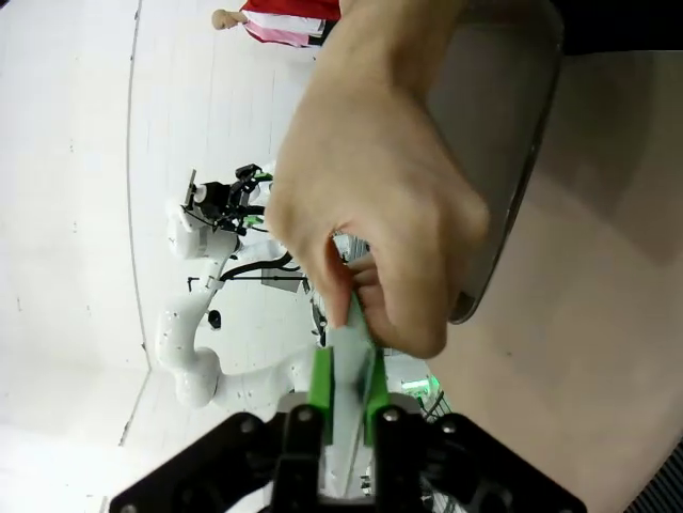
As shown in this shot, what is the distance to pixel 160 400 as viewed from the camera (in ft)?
10.139

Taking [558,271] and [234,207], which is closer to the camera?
[558,271]

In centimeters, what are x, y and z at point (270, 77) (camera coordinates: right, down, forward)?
(-56.4, -148.6, 275.0)

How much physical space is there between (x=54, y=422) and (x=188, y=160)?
2560 mm

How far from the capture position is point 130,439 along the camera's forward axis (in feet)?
8.416

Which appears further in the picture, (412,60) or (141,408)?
(141,408)

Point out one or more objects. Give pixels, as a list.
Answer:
- pale board [348,332]

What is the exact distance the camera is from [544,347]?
43.8 centimetres

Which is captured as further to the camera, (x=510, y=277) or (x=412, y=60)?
(x=510, y=277)

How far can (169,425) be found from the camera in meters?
2.823

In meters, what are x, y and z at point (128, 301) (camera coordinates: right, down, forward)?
(-1.970, 0.327, 3.169)

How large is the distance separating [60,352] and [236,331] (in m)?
2.019

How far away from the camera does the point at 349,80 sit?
0.161 m

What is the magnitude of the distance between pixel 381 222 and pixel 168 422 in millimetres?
3361

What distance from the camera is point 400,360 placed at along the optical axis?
1069 mm

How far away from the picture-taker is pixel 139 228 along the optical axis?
2.971 meters

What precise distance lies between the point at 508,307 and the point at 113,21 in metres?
3.485

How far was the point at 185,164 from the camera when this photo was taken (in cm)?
286.5
